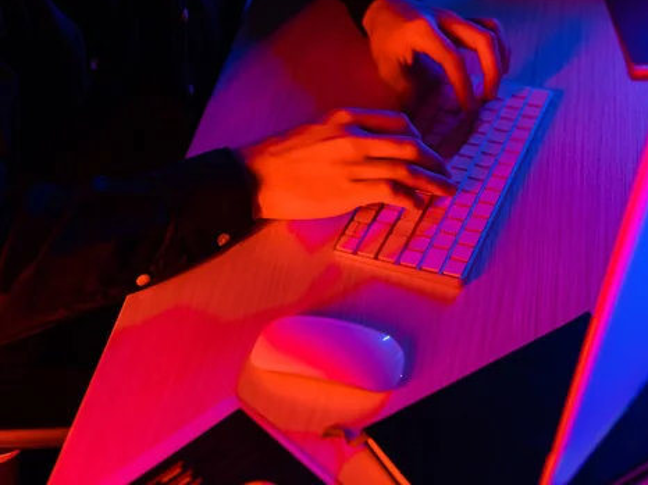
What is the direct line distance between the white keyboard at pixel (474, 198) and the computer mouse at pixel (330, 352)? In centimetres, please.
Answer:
20.6
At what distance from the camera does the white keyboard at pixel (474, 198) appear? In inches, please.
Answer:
39.1
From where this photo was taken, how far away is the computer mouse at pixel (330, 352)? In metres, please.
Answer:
0.865
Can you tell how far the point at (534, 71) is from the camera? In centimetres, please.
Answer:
115.2
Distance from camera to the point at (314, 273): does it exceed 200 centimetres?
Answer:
no
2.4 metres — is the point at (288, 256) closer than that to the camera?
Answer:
yes
